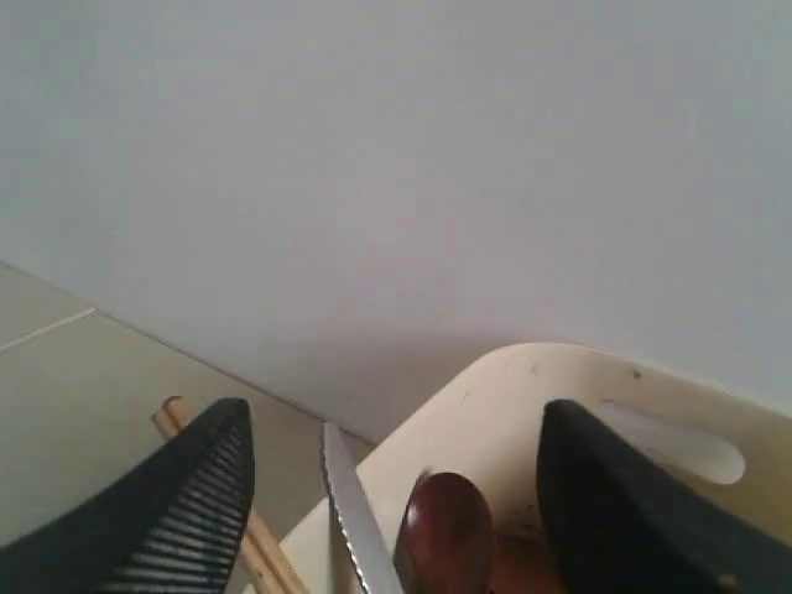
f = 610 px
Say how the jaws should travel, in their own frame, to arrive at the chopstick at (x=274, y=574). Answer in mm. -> Left: 41 millimetres / down: 94 millimetres / forward: 58 millimetres
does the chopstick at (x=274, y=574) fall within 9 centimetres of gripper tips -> Nope
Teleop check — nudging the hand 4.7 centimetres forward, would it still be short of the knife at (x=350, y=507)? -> Yep
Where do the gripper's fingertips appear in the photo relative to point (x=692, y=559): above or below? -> Above
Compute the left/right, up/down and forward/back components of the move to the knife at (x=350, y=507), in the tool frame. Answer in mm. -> Left: 17 millimetres / down: 97 millimetres / forward: 93 millimetres
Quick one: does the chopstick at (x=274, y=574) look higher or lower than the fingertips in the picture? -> Lower
